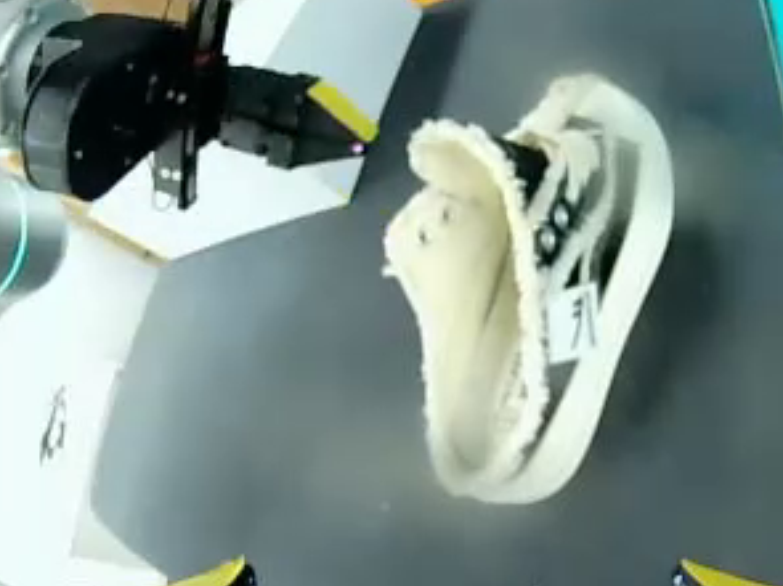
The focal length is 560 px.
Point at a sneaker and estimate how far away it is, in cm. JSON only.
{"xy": [526, 253], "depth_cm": 23.8}
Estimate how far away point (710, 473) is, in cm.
25.3
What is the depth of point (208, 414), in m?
0.51
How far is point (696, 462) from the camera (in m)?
0.26
